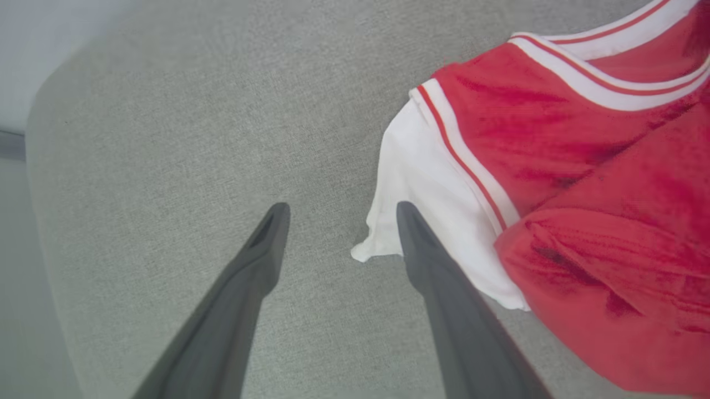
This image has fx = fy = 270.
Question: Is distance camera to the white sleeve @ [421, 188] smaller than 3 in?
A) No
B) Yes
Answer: A

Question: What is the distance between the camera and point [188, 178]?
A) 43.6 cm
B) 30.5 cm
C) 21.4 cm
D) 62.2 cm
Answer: C

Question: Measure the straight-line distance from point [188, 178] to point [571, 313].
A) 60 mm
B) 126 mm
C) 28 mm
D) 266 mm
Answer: D

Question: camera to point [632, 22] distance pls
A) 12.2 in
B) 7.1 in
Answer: B

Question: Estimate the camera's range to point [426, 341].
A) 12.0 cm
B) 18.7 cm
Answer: B

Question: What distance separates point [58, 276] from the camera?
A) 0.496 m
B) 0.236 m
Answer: B

